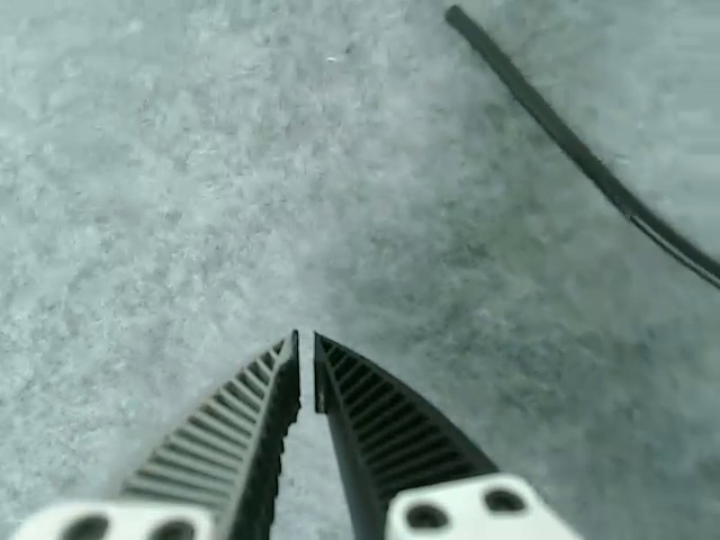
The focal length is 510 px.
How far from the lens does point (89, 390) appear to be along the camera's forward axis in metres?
0.18

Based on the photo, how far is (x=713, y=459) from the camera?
5.13 inches

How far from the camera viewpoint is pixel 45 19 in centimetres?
20.8

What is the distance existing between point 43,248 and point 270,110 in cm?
10.0

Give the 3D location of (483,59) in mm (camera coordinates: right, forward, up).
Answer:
(39, 160, 66)

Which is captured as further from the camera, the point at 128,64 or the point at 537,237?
the point at 128,64

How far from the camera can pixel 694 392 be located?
0.438ft

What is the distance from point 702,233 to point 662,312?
0.02 metres

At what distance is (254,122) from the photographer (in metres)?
0.18

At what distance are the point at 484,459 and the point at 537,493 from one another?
0.07m

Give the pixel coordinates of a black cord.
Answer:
(584, 159)

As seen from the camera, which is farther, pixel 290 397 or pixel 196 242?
pixel 196 242

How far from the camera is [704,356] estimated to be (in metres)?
0.13

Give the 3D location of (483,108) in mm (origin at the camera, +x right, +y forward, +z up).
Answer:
(39, 158, 50)

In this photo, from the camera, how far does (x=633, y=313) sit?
0.14 metres

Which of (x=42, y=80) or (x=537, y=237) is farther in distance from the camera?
(x=42, y=80)

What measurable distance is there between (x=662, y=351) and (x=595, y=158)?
0.06 metres

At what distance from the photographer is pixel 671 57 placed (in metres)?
0.15
